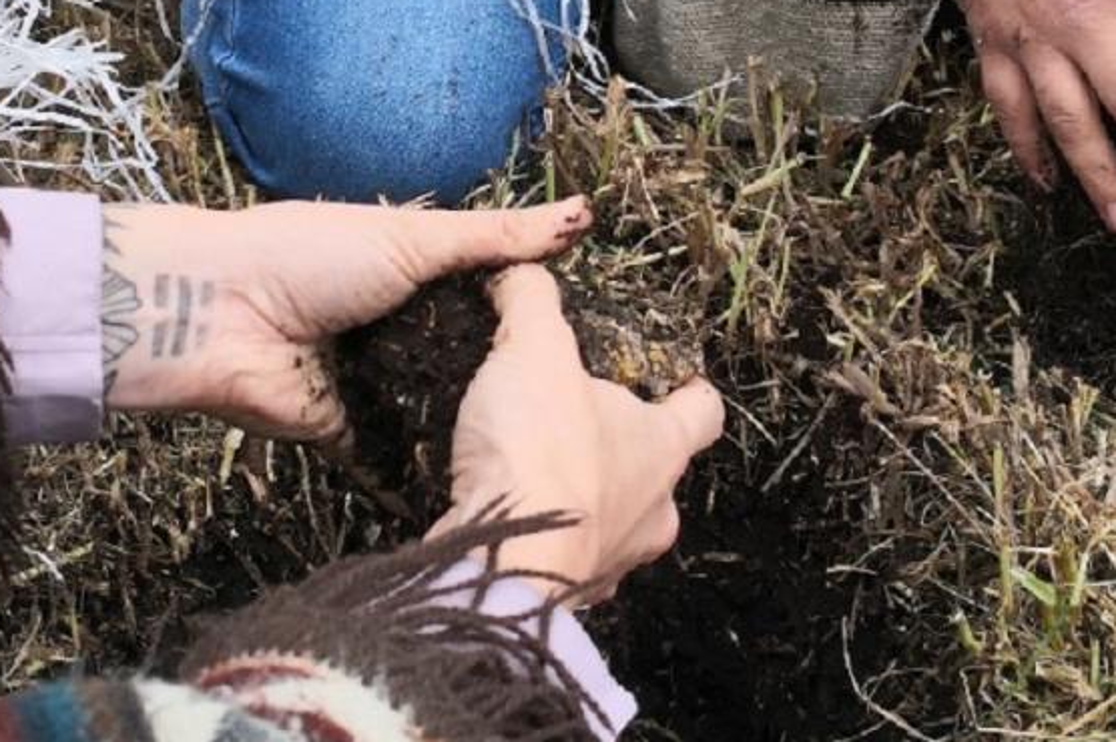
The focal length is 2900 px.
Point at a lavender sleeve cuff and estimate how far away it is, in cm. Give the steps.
Pixel: (51, 315)
Endpoints: (47, 193), (55, 444)
Apparent size = √((55 - 47)² + (444 - 193)²) = 251 px
Physical size ≈ 8.5 cm
Distance from the camera = focal length · physical size / apparent size = 2900 · 8.5 / 251 = 98.2 cm
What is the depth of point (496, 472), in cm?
97.2
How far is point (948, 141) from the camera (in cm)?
128.3
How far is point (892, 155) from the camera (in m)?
1.299
